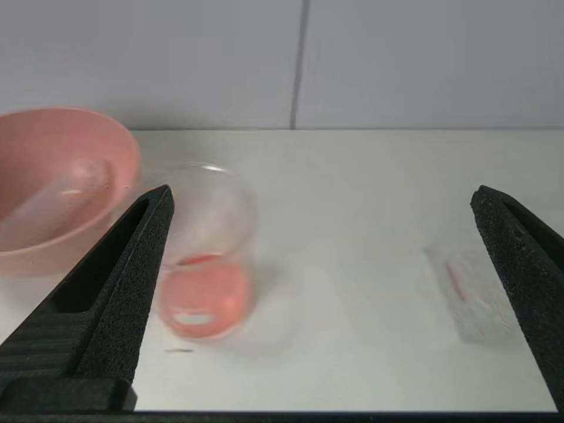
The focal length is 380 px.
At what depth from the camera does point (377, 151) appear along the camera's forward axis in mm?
434

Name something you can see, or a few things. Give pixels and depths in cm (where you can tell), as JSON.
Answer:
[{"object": "pink bowl", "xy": [8, 175], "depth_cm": 32.4}, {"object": "emptied clear tube", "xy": [46, 208]}]

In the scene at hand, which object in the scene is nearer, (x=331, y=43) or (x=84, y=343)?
(x=84, y=343)

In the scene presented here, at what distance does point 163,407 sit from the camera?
0.842ft

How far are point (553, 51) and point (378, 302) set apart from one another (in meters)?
0.338

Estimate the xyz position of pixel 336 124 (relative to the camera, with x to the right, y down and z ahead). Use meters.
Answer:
(0.065, -0.103, 0.449)

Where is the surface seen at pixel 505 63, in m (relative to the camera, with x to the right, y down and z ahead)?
(0.245, -0.162, 0.403)

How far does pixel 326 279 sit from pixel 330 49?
8.85 inches

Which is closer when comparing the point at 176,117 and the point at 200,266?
the point at 200,266

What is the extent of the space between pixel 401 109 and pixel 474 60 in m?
0.090

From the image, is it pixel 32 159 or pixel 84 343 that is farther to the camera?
pixel 32 159

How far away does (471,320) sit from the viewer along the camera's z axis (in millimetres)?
306

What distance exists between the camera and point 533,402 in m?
0.270

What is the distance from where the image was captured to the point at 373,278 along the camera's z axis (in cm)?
32.9

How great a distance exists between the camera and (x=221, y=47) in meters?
0.362

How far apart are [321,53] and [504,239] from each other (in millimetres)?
325

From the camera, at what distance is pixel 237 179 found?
0.392 metres

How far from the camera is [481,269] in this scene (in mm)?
335
